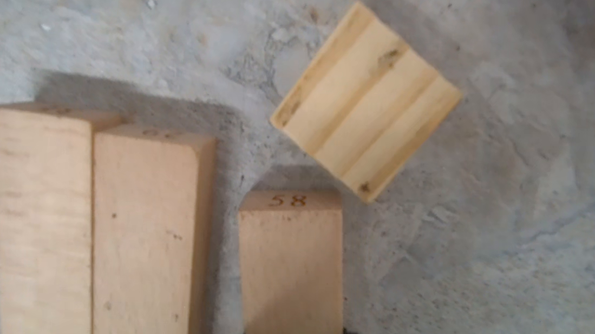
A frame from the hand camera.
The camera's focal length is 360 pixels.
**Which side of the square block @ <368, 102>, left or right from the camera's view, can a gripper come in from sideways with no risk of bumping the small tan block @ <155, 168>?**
right

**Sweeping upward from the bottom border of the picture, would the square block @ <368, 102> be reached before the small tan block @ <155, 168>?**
no

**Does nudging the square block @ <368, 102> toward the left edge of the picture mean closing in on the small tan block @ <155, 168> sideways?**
yes

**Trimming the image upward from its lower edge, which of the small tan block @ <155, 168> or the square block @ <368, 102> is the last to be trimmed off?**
the square block

